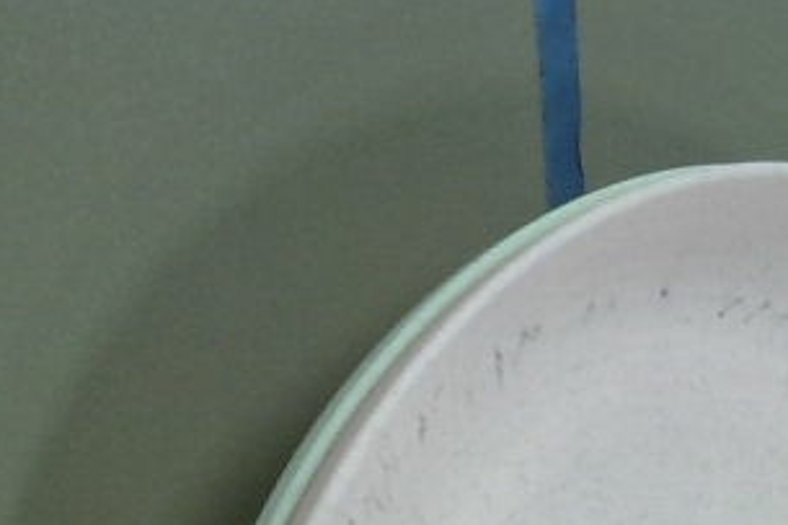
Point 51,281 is zero centimetres above the work surface.
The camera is eighteen centimetres above the work surface.
